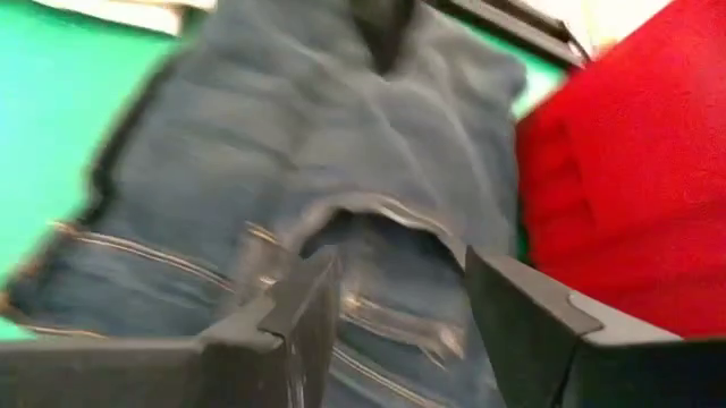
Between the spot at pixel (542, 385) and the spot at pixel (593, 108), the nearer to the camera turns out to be the spot at pixel (542, 385).
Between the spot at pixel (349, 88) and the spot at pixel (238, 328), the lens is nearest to the spot at pixel (238, 328).
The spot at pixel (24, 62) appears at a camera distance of 21 centimeters.
